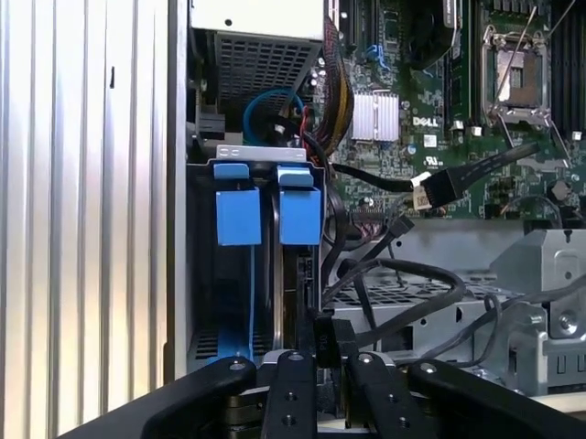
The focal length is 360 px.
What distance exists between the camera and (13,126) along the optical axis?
292 millimetres

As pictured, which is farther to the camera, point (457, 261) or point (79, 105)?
point (457, 261)

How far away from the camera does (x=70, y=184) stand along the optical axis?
0.984 feet

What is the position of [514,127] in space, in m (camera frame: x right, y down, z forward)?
(0.219, -0.095, 0.356)

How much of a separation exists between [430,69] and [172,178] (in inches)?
11.27

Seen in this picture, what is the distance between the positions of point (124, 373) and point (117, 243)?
11.2 centimetres

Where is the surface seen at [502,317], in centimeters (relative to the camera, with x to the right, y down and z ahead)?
(13.5, 6.1, 23.2)

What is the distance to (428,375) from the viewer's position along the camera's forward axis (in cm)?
10.9

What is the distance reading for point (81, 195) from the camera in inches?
11.89

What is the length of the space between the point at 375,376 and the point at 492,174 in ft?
1.039

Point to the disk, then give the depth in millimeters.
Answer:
[300,218], 178 millimeters

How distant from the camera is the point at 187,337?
16.7cm

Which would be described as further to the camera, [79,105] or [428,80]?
[428,80]

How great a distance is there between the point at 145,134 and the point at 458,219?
299mm

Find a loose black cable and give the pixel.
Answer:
(440, 188)

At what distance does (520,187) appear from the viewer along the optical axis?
359 mm

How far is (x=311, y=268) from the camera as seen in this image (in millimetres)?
184

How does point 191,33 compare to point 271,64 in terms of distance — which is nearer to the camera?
point 191,33

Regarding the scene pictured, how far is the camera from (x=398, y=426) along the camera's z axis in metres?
0.080
